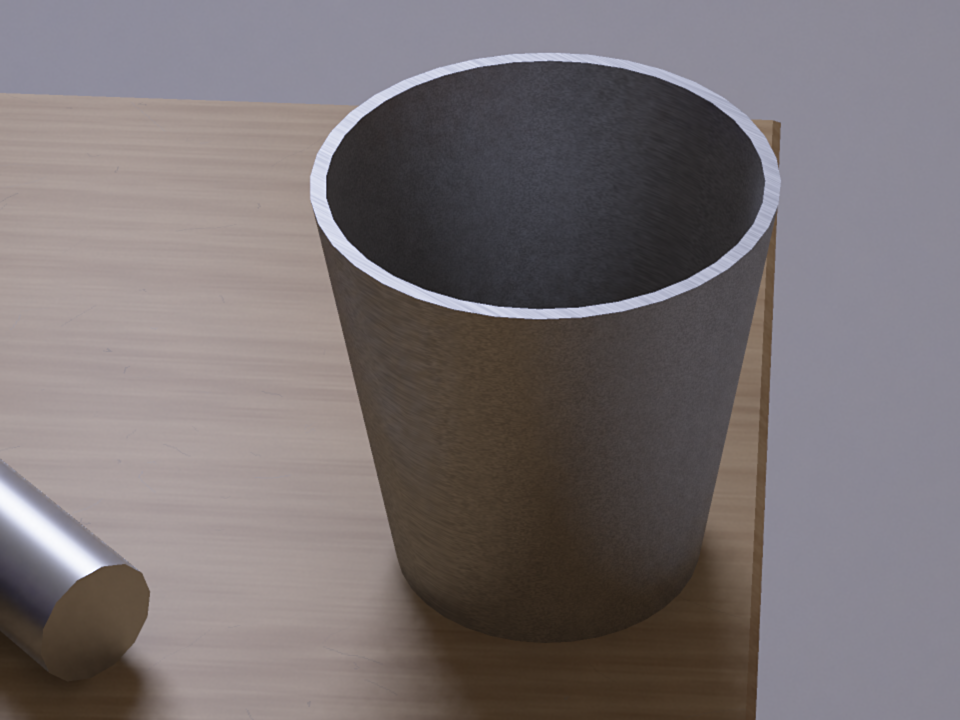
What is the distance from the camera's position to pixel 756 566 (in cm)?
73.3

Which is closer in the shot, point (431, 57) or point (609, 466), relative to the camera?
point (609, 466)

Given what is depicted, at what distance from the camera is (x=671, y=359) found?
66.5 centimetres

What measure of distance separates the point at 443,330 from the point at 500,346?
11 mm

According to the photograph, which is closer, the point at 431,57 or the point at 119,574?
the point at 119,574

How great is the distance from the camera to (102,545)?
2.310 feet

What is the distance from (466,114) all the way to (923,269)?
166.1cm

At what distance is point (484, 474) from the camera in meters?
0.68

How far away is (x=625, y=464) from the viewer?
2.232 feet

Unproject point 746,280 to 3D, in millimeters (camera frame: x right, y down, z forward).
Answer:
(51, -15, 670)

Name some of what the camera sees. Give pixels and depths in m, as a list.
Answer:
- cup [546,410]: 0.665 m

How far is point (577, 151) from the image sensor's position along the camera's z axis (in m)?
0.73

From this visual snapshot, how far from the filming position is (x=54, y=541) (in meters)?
0.70

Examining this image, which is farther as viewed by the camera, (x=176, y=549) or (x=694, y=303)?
(x=176, y=549)

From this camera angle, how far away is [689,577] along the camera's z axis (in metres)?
0.73

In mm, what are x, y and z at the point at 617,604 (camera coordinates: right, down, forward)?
(28, 49, 710)

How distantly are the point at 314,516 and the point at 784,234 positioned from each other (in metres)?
1.66

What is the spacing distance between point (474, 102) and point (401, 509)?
8.5 centimetres
